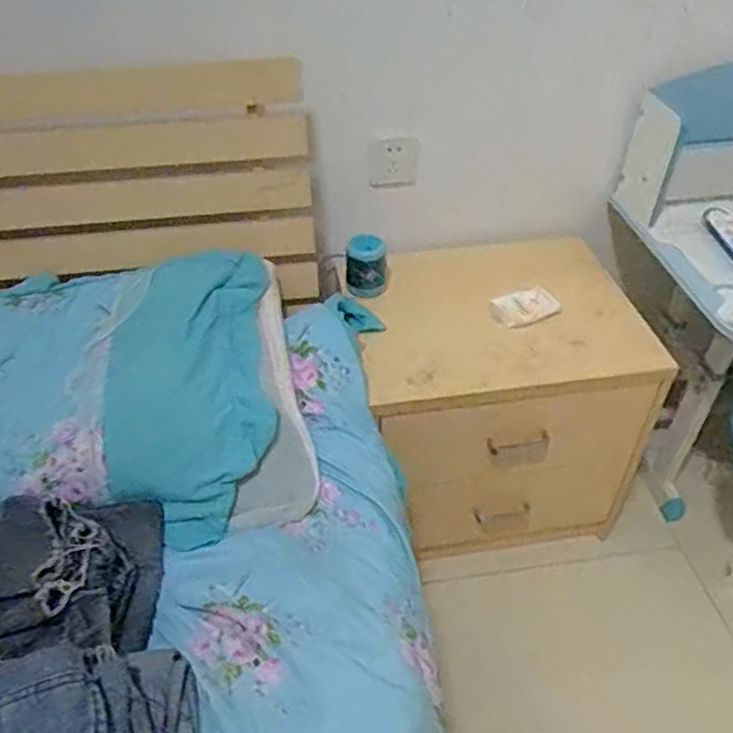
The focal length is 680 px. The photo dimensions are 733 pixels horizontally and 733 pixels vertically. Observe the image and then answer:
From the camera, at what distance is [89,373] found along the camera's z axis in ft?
2.941

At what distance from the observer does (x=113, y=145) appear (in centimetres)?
100.1

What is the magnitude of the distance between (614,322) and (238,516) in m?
0.669

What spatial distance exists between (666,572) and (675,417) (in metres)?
0.353

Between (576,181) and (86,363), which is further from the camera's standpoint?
(576,181)

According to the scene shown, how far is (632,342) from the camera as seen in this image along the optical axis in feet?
3.517

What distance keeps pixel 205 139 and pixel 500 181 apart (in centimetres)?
54.3

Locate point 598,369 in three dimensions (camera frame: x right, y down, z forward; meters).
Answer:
(0.358, 0.005, 1.050)

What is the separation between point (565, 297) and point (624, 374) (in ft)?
0.557

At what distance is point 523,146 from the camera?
123.0 centimetres

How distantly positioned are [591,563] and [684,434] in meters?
0.350

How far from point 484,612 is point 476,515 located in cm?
39.9

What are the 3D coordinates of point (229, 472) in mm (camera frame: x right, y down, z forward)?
(-172, 133, 855)

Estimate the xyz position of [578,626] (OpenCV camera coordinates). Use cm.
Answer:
(45.9, 56.4, 147.7)

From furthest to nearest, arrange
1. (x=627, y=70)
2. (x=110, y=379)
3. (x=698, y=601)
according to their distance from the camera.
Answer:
(x=698, y=601)
(x=627, y=70)
(x=110, y=379)

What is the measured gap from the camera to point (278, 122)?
104.4cm

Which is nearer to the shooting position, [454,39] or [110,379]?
[110,379]

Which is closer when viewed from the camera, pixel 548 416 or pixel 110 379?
pixel 110 379

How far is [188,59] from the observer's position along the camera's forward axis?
0.848m

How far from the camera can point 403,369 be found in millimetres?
1052

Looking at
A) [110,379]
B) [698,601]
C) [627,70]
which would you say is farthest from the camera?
[698,601]

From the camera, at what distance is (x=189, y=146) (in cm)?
106.8

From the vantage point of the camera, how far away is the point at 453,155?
1220 mm
